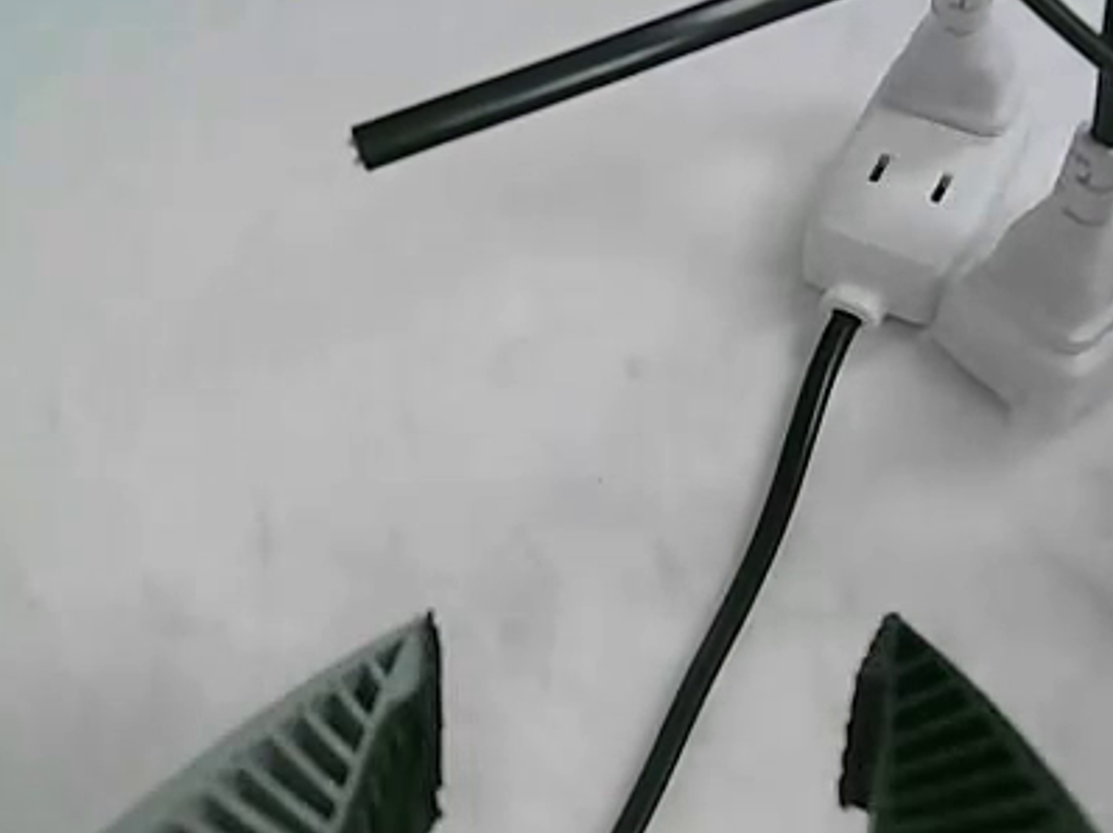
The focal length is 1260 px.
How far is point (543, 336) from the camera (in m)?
0.261
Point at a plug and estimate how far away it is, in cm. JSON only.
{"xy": [910, 194], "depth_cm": 24.3}
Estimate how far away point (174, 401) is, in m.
0.264
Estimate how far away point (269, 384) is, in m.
0.263
